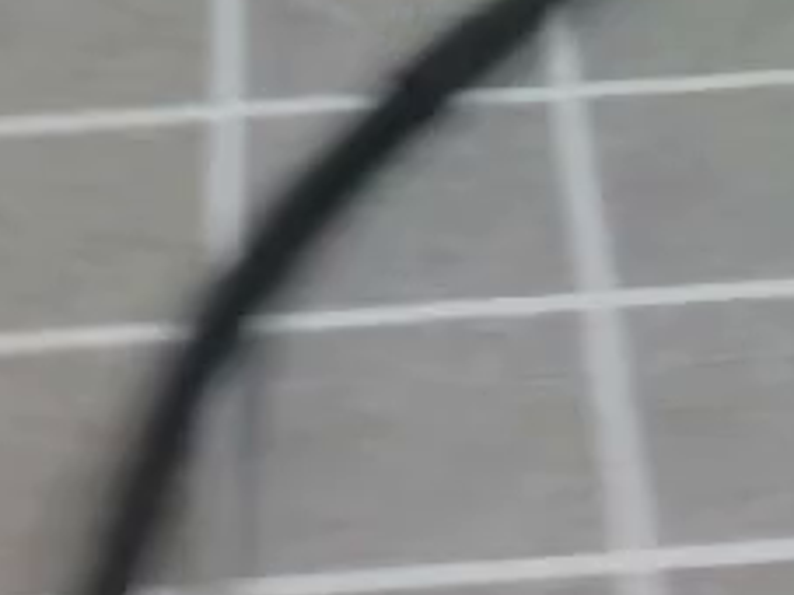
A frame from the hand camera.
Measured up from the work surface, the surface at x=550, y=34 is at 0 millimetres.
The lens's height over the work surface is 213 millimetres.
